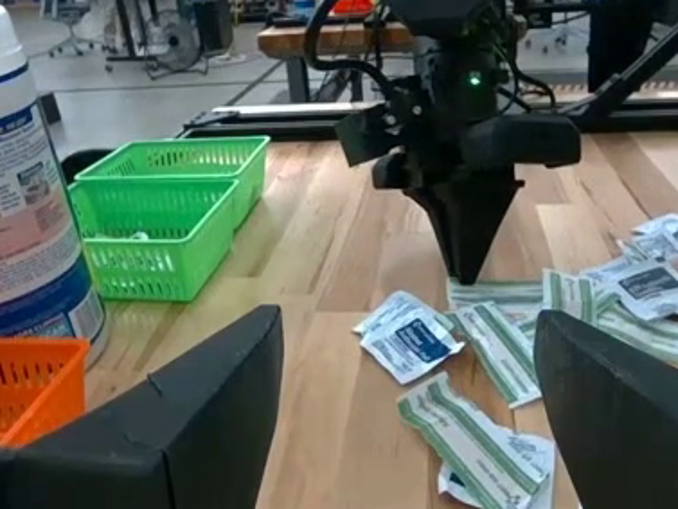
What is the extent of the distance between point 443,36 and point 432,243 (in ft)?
0.62

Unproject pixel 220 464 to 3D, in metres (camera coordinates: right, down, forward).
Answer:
(-0.014, 0.026, 0.073)

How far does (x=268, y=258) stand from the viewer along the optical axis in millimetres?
494

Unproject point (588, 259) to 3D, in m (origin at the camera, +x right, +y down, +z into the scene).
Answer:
(0.195, 0.004, 0.444)

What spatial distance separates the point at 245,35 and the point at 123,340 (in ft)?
16.06

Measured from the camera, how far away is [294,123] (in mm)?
809

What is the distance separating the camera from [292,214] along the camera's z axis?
0.57 m

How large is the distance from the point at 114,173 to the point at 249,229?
0.16m

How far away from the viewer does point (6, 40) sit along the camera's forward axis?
11.90 inches

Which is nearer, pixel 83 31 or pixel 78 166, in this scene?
pixel 78 166

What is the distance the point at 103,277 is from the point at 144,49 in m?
4.70

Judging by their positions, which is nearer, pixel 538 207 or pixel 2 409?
pixel 2 409

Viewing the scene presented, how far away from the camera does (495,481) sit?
0.27 metres

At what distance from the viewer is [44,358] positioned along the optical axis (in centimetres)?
31.3

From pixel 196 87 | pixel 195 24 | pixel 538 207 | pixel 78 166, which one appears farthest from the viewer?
pixel 195 24

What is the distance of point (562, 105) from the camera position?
760 millimetres

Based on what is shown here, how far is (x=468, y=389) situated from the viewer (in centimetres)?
33.2

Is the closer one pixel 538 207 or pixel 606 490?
pixel 606 490

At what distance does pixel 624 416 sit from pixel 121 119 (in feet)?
12.62

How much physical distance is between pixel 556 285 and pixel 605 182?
0.741 feet

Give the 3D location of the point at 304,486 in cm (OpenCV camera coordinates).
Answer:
(-1.6, 11.1, 28.3)

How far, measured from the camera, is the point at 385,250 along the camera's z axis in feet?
1.59

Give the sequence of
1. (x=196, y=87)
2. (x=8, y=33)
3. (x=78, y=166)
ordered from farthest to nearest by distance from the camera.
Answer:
(x=196, y=87), (x=78, y=166), (x=8, y=33)
